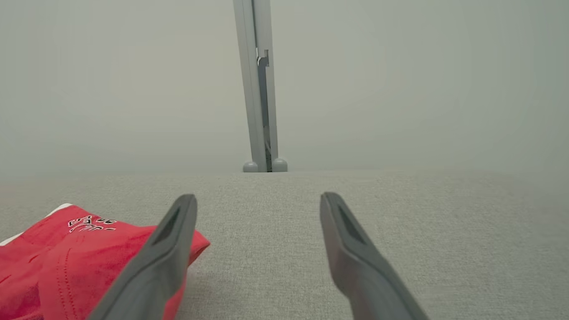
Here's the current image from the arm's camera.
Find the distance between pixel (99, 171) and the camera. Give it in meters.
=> 0.802
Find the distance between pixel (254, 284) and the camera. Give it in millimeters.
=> 264
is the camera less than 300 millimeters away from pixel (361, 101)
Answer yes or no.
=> No.
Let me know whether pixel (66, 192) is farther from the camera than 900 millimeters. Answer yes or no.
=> No.
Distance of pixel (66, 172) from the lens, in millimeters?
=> 804
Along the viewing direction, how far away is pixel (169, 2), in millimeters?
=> 620
